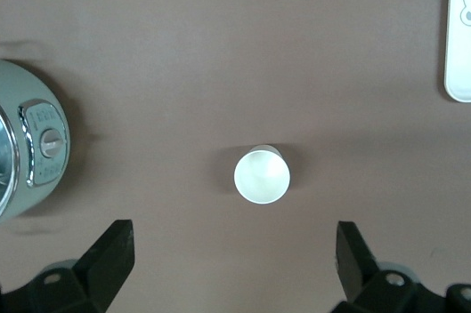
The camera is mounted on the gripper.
Q1. Figure out whether the cup at (x=263, y=172) lies left or right of the hand.
a) right b) left
A1. a) right

Q2. Along the approach direction, how far is the cup at (x=263, y=172) past the fingertips?
a) 0.309 metres b) 0.173 metres
A2. a) 0.309 metres

